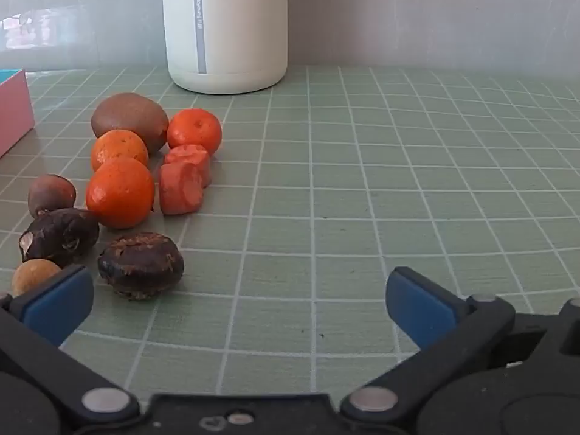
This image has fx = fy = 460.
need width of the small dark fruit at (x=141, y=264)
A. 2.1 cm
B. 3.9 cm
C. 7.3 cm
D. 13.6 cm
B
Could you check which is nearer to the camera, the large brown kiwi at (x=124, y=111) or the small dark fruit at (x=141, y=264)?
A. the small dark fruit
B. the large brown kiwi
A
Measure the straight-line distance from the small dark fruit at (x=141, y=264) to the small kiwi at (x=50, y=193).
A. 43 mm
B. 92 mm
B
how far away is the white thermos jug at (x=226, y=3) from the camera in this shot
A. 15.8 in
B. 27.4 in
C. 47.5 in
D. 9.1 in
A
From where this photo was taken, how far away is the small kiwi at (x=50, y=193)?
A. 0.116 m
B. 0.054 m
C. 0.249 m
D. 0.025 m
C
